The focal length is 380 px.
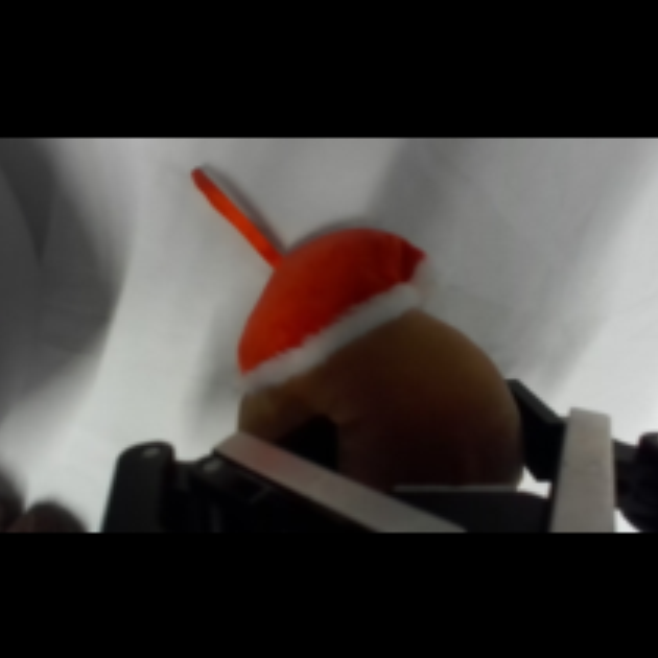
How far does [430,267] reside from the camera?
0.518 feet

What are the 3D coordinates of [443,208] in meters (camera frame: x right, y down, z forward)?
(0.046, -0.048, 0.153)

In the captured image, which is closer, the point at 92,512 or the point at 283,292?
the point at 283,292

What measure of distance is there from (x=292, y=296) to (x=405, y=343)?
1.56 inches

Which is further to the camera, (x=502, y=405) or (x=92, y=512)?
(x=92, y=512)

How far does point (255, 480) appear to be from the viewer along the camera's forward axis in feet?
0.300

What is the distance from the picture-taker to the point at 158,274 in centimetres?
14.4

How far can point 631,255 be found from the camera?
0.170m

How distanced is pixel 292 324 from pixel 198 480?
53 mm

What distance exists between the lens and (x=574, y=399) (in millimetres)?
185

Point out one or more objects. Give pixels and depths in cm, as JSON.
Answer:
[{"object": "potato", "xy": [393, 408], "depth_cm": 10.6}, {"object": "thin red stalk", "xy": [236, 214], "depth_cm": 14.1}]

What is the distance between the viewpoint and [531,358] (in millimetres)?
176

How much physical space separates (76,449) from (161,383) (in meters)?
0.046

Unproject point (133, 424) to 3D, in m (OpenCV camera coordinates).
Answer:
(-0.082, 0.040, 0.158)

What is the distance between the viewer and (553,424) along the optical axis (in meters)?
0.116

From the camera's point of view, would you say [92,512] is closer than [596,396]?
Yes

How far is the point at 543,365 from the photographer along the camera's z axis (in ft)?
0.582

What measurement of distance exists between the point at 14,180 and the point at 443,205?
0.506 feet
